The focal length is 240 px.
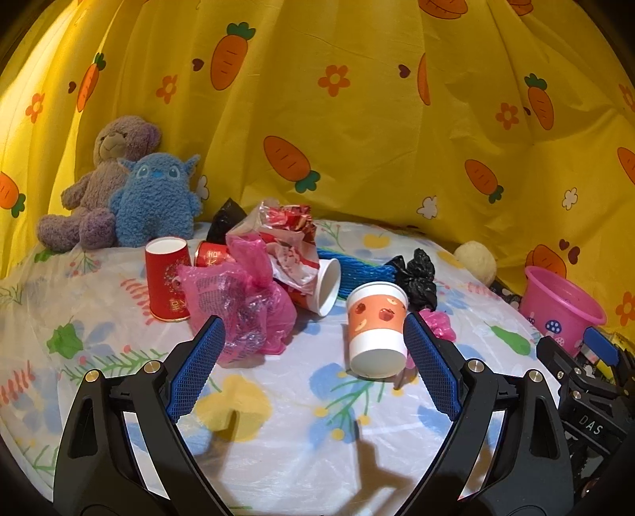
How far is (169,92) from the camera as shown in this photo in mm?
442

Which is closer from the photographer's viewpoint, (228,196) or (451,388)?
(451,388)

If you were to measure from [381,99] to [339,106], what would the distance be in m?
0.097

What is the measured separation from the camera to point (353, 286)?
332 mm

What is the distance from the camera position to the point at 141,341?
0.195m

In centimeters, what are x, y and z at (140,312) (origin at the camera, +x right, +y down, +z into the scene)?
(-21.3, 7.3, 23.5)

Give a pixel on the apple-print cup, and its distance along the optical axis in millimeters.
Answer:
(377, 330), 202 millimeters

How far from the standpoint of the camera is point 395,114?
0.424m

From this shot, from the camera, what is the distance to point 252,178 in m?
0.506

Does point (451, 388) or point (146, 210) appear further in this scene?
point (146, 210)

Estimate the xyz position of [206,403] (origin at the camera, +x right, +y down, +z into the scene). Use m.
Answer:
(-0.089, 0.125, 0.159)

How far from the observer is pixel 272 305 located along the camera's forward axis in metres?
0.207

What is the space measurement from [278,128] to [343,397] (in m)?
0.529

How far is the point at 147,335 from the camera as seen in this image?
0.679 ft

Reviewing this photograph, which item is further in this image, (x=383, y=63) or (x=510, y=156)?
(x=510, y=156)

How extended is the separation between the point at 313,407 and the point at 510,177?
0.792 m

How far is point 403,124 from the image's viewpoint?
16.88 inches

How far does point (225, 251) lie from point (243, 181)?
241mm
